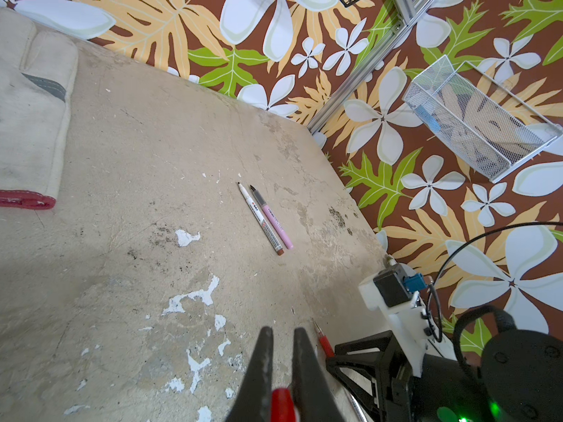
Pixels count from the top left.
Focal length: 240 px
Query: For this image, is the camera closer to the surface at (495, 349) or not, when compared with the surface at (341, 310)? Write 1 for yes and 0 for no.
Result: 1
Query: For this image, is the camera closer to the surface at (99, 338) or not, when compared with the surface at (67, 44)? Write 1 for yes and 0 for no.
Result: 1
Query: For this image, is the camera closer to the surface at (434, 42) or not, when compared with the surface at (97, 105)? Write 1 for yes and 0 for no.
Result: 0
